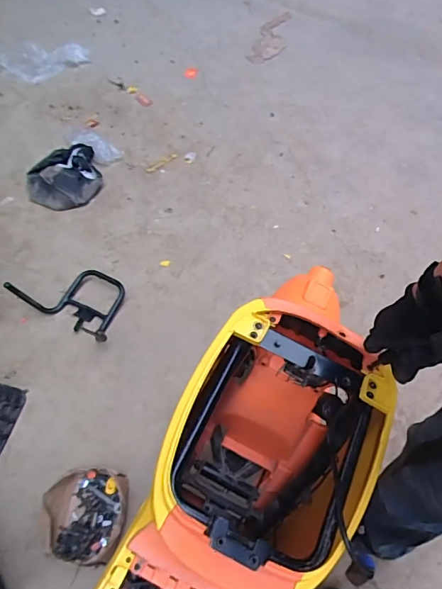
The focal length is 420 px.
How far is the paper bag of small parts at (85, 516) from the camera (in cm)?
97.6
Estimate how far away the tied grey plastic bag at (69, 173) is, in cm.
159.4
